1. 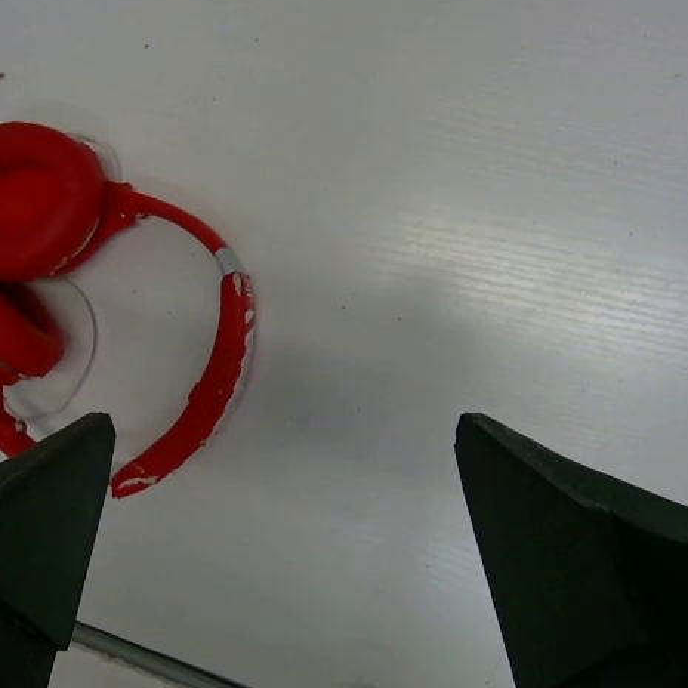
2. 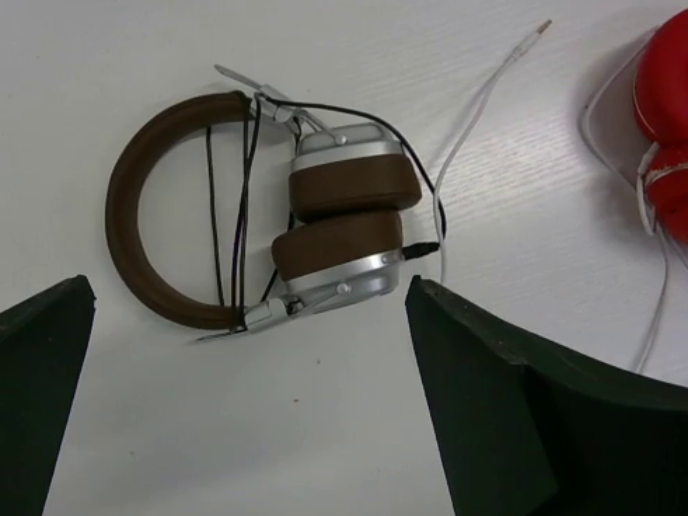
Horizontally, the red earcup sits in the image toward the right.
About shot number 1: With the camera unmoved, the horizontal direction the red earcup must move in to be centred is right.
